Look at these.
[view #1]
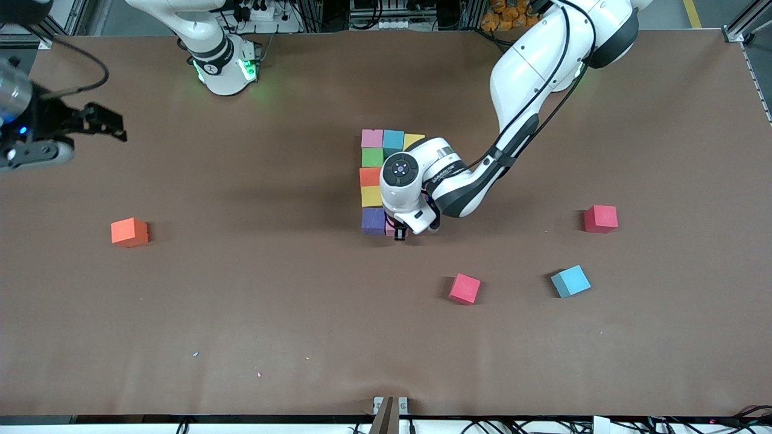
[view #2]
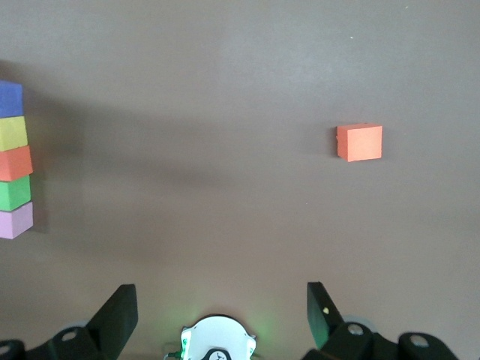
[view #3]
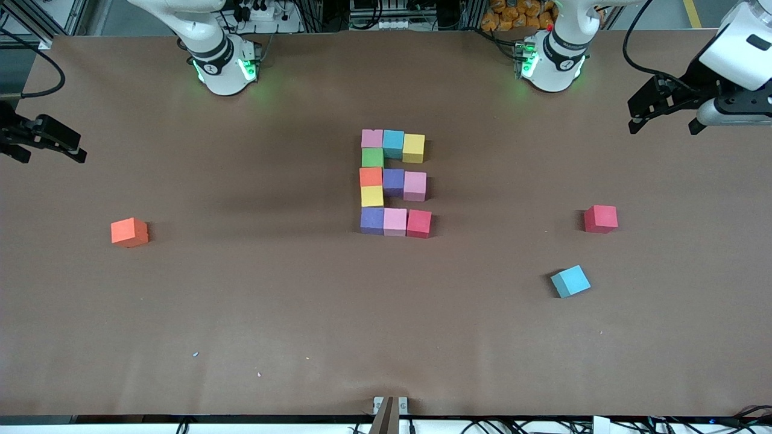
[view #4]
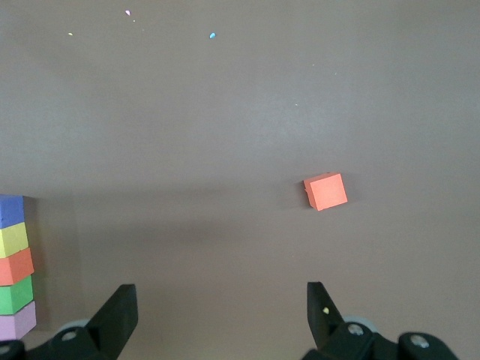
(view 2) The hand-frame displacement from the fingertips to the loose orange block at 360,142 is 9.0 inches right, 3.4 inches up and 14.4 inches forward.
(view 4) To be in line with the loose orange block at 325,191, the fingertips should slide 7.0 inches right.
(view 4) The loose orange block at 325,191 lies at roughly 22.4 inches from the camera.
